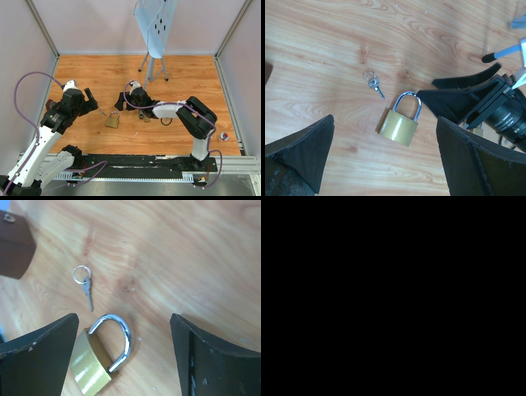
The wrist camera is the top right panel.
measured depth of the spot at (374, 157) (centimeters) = 33.0
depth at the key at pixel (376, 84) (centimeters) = 32.3
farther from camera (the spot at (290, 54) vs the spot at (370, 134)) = spot at (370, 134)
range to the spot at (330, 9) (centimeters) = 29.3
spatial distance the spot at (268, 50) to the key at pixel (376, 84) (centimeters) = 17.9
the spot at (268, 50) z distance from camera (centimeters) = 26.1
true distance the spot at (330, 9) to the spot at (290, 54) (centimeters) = 10.2
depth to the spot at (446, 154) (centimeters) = 12.4
